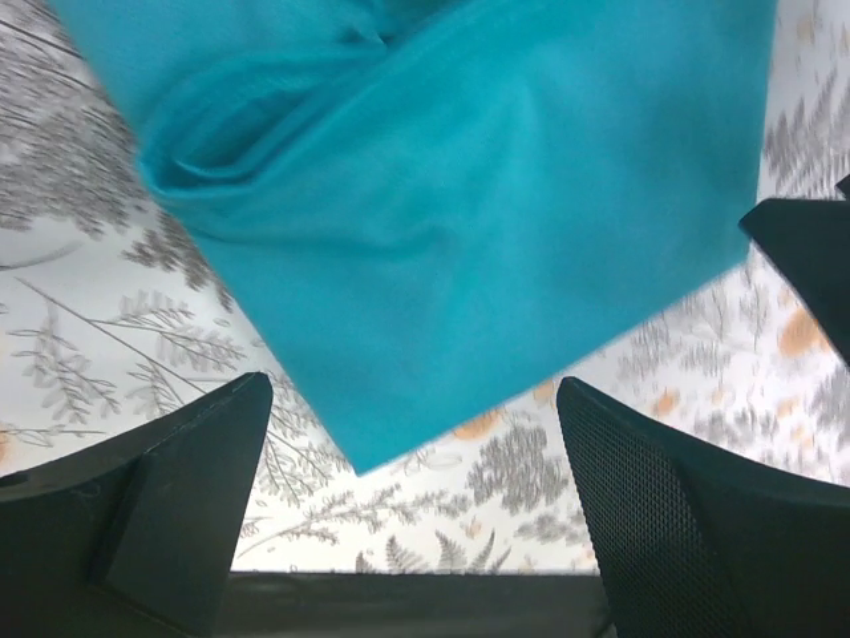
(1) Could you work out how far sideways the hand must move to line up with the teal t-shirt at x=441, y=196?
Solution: It comes to 11 mm to the right.
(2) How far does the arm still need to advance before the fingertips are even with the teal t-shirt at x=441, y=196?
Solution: That'd be 74 mm.
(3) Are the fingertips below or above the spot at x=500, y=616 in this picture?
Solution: The fingertips appear above the spot at x=500, y=616 in the picture.
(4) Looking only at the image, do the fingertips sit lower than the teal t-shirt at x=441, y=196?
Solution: Yes.
